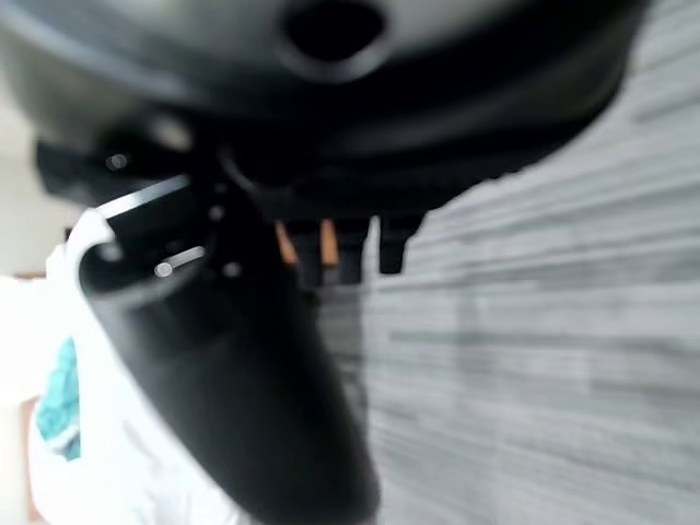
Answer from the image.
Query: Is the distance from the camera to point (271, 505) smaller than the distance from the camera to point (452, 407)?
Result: Yes.
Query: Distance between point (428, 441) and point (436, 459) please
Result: 3.8 centimetres.
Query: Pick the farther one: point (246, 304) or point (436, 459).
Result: Point (436, 459).
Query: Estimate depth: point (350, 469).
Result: 7.7 centimetres.
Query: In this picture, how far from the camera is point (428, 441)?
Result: 72.4 centimetres.
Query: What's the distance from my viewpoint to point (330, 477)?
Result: 7.4 centimetres.
